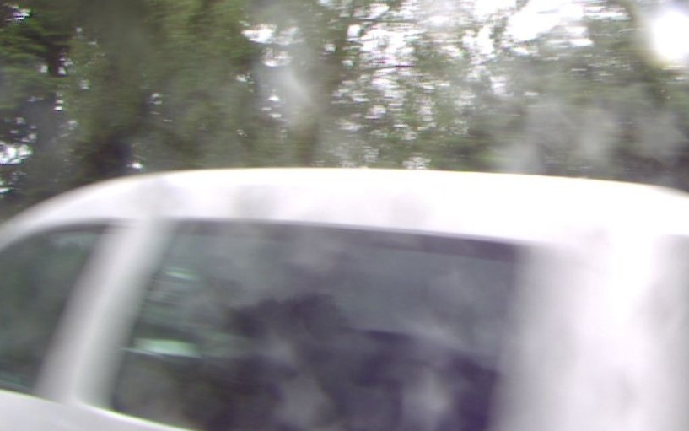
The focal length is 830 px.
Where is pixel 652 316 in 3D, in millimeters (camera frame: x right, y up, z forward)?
(561, -175, 1450)

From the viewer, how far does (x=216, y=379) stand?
2640 mm

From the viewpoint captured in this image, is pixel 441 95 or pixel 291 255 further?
pixel 441 95

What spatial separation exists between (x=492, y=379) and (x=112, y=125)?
32.9 feet

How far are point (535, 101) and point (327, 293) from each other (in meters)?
4.02

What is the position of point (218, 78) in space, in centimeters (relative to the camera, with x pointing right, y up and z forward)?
(-142, 153, 1062)

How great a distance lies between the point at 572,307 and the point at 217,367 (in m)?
1.37

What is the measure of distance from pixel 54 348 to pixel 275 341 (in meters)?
0.77

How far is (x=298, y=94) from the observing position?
30.1 feet

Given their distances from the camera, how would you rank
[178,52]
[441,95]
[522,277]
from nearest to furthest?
[522,277]
[441,95]
[178,52]

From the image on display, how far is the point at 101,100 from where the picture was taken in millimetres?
11232

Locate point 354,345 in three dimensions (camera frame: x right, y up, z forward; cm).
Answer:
(3, -31, 207)

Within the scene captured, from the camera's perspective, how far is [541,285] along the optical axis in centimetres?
171

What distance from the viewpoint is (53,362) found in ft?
8.10

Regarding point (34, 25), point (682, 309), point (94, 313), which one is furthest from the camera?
point (34, 25)

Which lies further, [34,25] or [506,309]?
[34,25]

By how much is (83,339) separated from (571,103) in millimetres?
3707

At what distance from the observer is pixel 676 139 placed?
567 centimetres

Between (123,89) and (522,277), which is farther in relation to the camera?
(123,89)

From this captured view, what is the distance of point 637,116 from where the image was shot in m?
5.86

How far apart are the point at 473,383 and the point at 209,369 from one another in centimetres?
88

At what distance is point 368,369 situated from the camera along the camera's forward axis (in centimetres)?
210

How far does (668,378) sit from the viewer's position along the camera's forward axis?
1.54 meters
